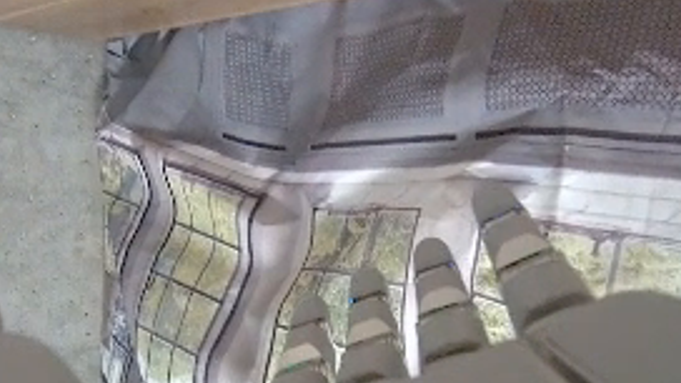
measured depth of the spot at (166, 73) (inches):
32.4
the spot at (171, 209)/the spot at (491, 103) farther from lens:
spot at (171, 209)
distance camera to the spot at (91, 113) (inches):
36.3
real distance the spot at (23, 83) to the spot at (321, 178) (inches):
20.5
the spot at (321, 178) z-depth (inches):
26.0
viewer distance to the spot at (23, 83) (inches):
32.9
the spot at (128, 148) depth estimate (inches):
32.6
